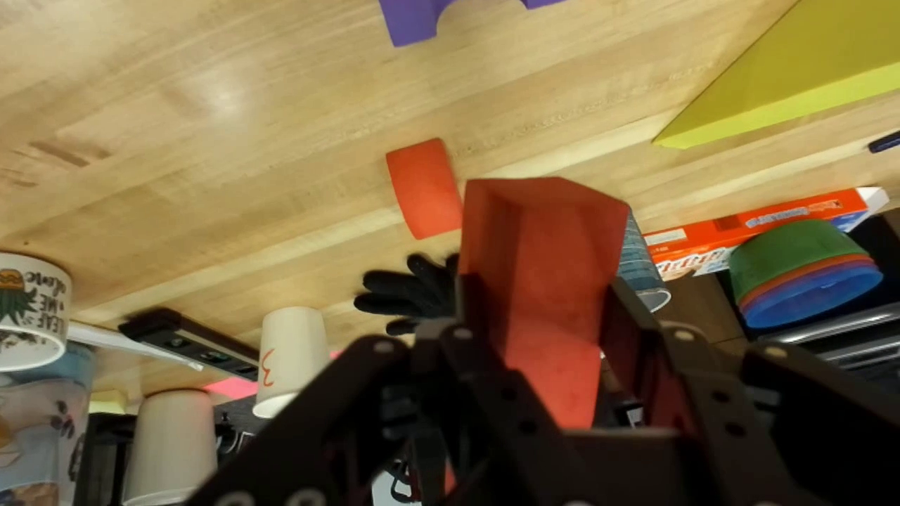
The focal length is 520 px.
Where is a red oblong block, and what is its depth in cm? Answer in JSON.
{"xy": [423, 181], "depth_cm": 31.8}
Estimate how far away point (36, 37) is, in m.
0.211
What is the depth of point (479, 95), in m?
0.295
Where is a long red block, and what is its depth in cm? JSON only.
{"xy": [542, 223], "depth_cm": 14.1}
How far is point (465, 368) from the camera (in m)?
0.107
